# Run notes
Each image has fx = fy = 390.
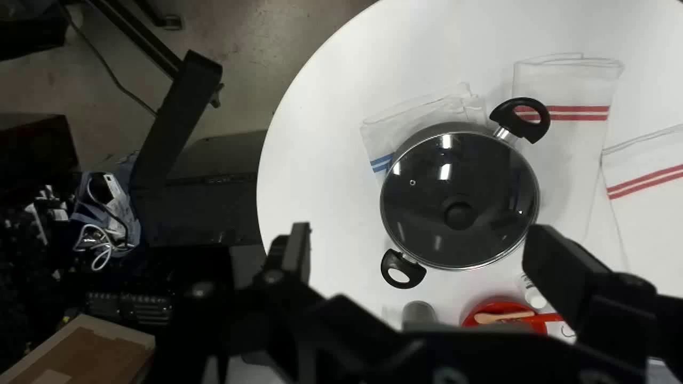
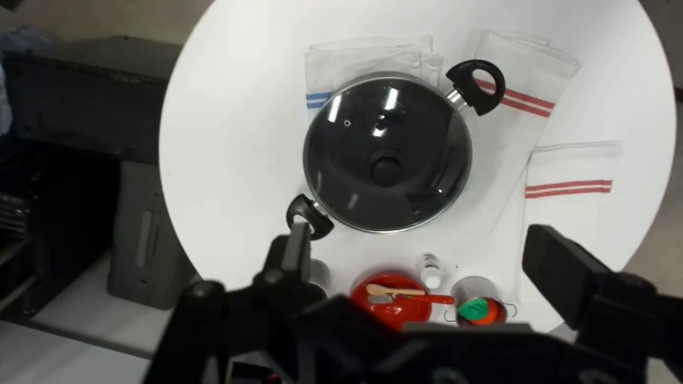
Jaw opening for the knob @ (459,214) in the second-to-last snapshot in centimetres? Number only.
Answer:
4.4
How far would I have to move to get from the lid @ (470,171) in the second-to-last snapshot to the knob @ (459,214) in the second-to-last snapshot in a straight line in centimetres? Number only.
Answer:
7.6
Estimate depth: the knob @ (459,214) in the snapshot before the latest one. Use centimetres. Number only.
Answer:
59.4
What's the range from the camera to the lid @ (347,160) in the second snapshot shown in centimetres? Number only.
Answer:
59.7
